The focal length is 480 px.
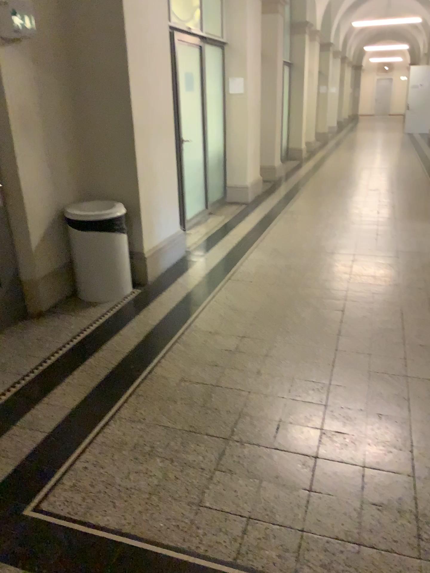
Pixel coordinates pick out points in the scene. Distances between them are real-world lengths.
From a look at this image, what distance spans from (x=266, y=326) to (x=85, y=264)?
1.49 metres

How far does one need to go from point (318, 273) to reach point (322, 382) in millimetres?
1739

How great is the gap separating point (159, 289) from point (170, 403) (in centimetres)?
162

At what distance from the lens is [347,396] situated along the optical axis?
252 cm

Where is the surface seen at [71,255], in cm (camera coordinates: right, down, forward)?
(-112, -20, 376)

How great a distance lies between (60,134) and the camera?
3629 millimetres

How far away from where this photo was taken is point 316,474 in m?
2.00

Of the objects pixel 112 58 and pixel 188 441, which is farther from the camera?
pixel 112 58

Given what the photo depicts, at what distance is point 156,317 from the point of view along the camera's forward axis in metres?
3.47

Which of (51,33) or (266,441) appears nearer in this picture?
(266,441)

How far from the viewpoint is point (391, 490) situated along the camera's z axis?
1.91m

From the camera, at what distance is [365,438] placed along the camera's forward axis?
220cm

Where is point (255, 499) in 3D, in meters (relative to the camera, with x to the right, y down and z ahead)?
(0.16, 0.87, 1.89)

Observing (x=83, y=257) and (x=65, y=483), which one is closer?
(x=65, y=483)

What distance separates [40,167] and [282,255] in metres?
2.38

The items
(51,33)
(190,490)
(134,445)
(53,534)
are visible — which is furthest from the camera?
(51,33)

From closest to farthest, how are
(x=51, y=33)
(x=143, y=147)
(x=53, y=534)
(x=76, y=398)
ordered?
(x=53, y=534) → (x=76, y=398) → (x=51, y=33) → (x=143, y=147)

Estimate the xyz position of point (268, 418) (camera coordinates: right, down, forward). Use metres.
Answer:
(0.27, 0.69, 2.36)

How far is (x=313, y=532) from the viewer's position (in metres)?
1.74

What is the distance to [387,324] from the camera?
327cm

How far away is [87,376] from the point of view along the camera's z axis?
2760mm

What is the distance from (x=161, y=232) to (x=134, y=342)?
1534mm

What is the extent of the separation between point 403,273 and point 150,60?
2.80 metres
